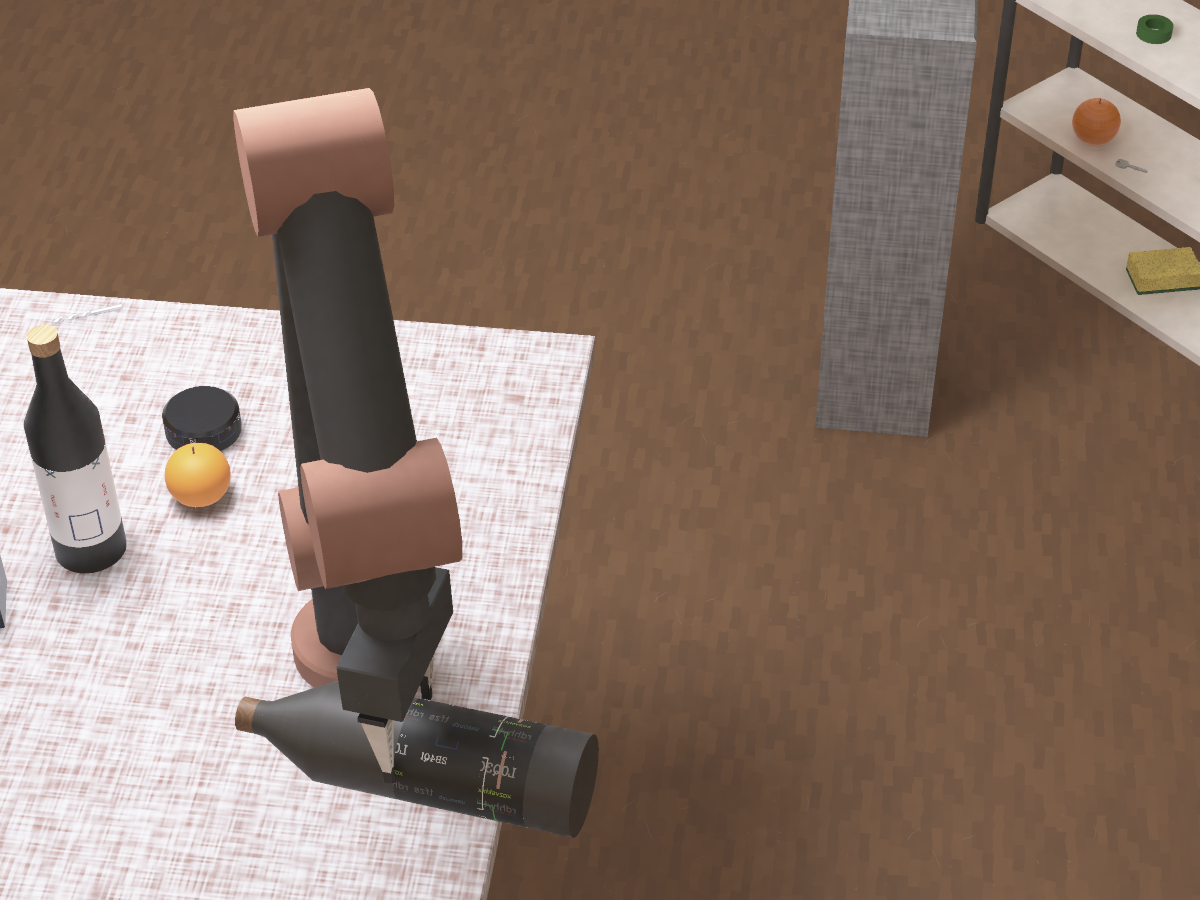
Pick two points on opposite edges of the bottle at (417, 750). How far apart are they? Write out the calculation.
Actual size ~ 31.8 cm
Endpoints: (236, 711), (593, 788)
Apparent size = sqrt((593 - 236)**2 + (788 - 711)**2) = 365 px
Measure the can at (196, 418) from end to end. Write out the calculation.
Actual size ~ 8.6 cm
Endpoints: (162, 418), (240, 418)
Apparent size = 240 - 162 = 78 px
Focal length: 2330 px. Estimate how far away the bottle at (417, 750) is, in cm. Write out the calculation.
Distance = focal length * actual size / apparent size = 2330 * 31.8 / 365 = 203.0 cm
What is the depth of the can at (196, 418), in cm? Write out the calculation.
Distance = focal length * actual size / apparent size = 2330 * 8.6 / 78 = 256.9 cm
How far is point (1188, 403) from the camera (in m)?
3.758
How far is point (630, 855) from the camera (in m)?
3.125
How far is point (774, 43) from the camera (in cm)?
450.1
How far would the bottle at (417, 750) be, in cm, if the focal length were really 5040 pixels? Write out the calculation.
Distance = focal length * actual size / apparent size = 5040 * 31.8 / 365 = 439.1 cm
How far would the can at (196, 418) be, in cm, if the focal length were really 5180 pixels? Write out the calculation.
Distance = focal length * actual size / apparent size = 5180 * 8.6 / 78 = 571.1 cm
